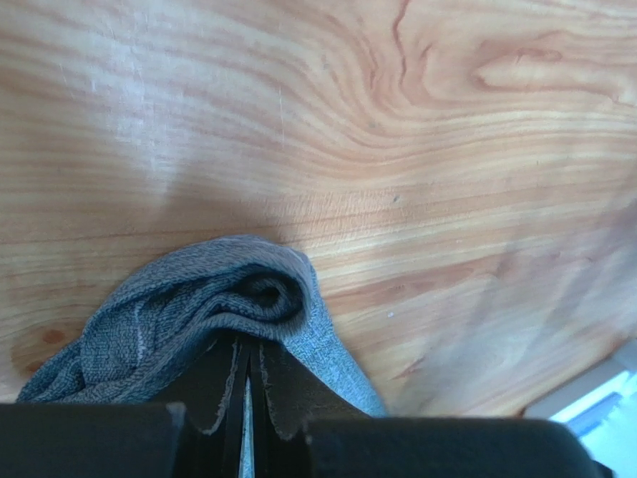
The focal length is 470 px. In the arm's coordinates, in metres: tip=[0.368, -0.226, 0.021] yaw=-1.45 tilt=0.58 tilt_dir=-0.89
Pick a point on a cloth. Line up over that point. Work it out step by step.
Cloth: at (233, 283)
Spot straight below the gripper: (233, 303)
Gap right in the picture ≈ -0.006 m
Gap up in the picture ≈ 0.018 m
Picture right, in the arm's axes = (cos(yaw), sin(yaw)) = (cos(-1.45), sin(-1.45)) = (0.121, -0.993)
Picture up, in the arm's axes = (-sin(yaw), cos(yaw)) = (0.993, 0.121)
Move = gap right × picture right + gap up × picture up = -0.006 × (0.121, -0.993) + 0.018 × (0.993, 0.121) = (0.017, 0.008) m
New position = tip + move = (0.368, -0.226) + (0.017, 0.008) = (0.385, -0.218) m
Length of the move = √(0.017² + 0.008²) = 0.019 m
Lined up to begin with (within 0.02 m)? 0.019 < 0.02, so yes
